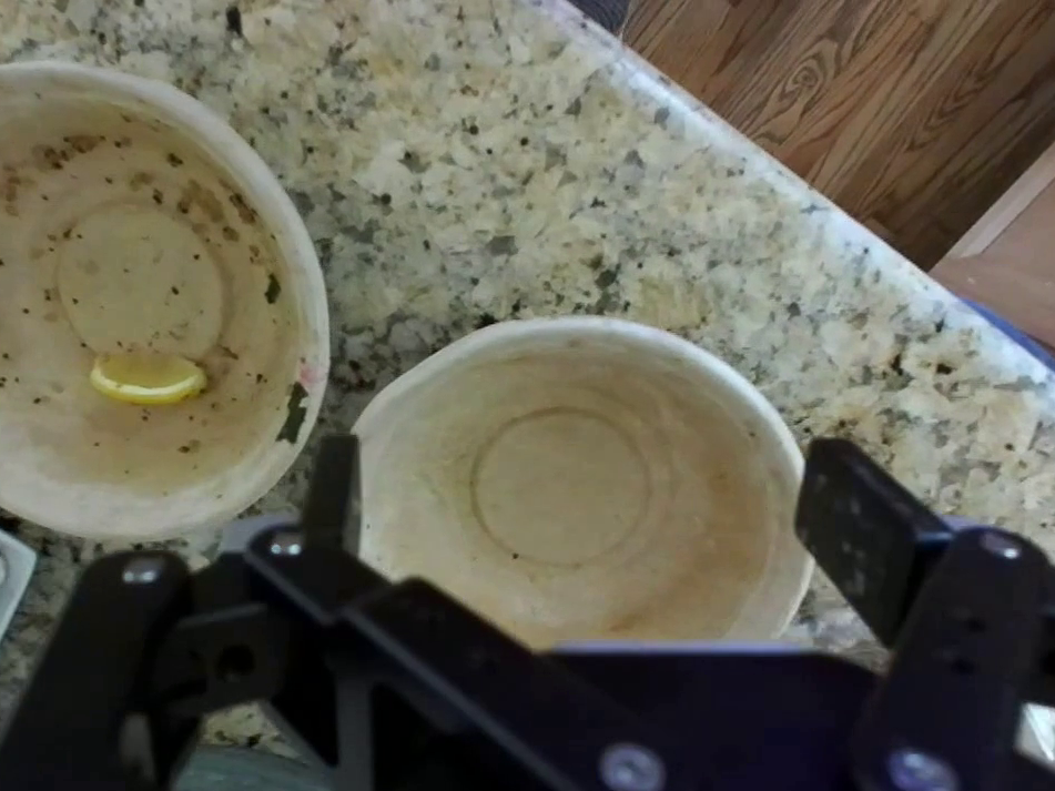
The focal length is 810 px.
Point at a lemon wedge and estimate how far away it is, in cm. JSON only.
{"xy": [148, 379], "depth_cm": 39.8}
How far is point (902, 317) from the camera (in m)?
0.37
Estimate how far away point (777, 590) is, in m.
0.36
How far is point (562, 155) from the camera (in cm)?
35.7
